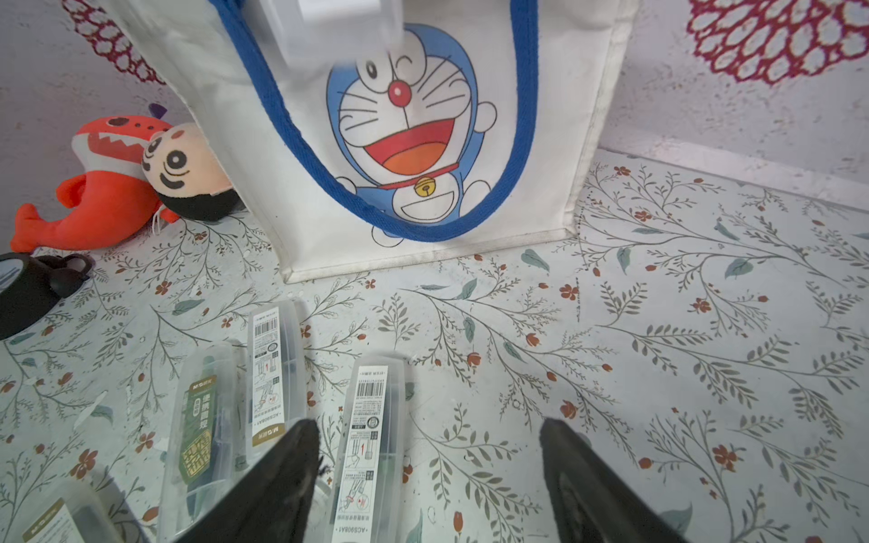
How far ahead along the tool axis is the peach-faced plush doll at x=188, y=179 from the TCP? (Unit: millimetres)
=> roughly 289 mm
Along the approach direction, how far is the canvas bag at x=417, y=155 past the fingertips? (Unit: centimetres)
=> roughly 19.8 cm
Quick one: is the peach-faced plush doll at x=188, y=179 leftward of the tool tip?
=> yes
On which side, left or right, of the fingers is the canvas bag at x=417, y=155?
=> left
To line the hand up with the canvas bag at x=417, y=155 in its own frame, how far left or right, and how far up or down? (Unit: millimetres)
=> left 13 mm, up 52 mm
